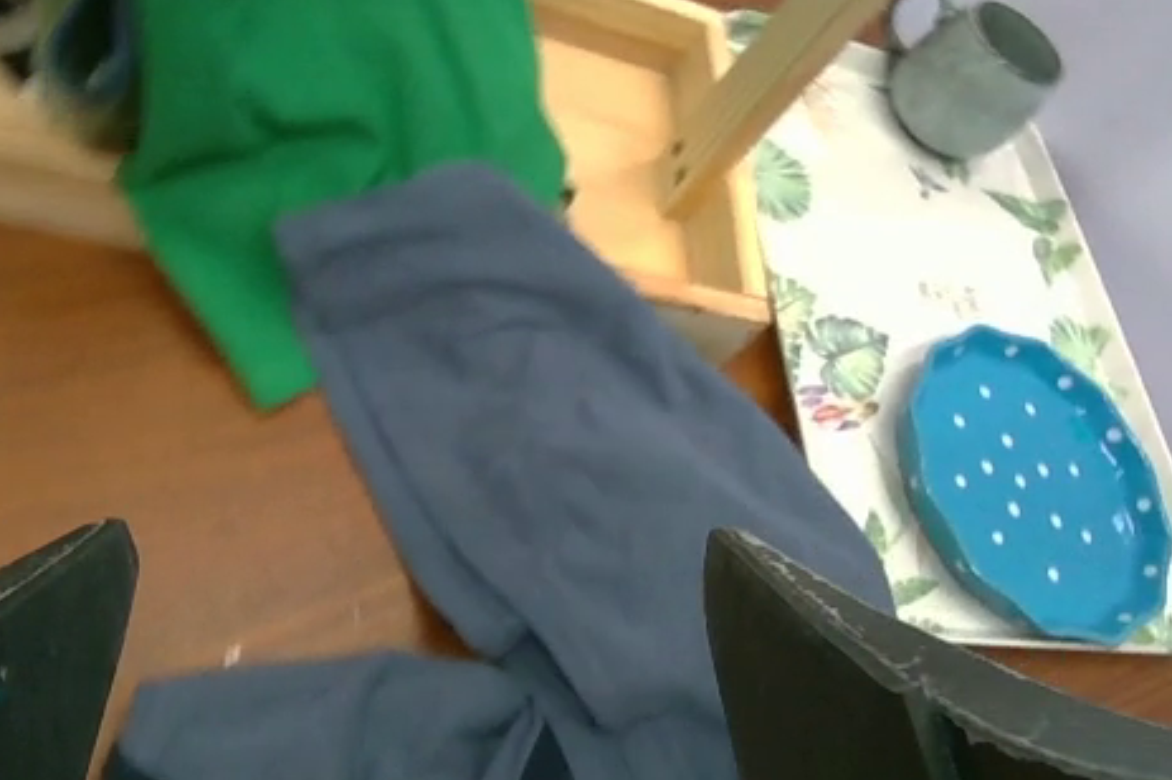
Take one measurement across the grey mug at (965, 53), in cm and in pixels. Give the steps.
True size ≈ 10.8 cm
Opposite edges: (907, 132), (1002, 4)
Apparent size = sqrt((1002 - 907)^2 + (132 - 4)^2) = 159 px
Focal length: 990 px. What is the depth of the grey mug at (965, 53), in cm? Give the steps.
Distance = focal length * true size / apparent size = 990 * 10.8 / 159 = 67.2 cm
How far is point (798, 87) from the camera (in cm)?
49.8
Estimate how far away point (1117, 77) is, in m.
0.720
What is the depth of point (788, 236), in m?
0.625
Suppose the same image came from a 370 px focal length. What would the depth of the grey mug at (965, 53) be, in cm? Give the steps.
Distance = focal length * true size / apparent size = 370 * 10.8 / 159 = 25.1 cm
